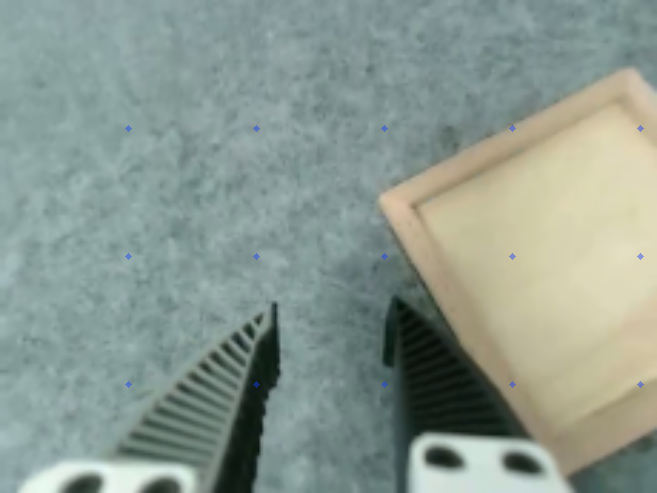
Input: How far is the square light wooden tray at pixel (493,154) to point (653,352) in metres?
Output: approx. 0.095 metres
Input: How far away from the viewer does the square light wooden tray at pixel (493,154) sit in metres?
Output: approx. 0.193 metres
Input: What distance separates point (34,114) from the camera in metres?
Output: approx. 0.236 metres
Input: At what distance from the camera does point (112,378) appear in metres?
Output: approx. 0.191 metres
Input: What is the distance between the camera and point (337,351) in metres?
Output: approx. 0.184 metres
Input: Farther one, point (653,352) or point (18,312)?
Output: point (18,312)
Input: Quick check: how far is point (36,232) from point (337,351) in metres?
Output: approx. 0.149 metres
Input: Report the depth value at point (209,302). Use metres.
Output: approx. 0.195 metres
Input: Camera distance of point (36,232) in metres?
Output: approx. 0.214 metres
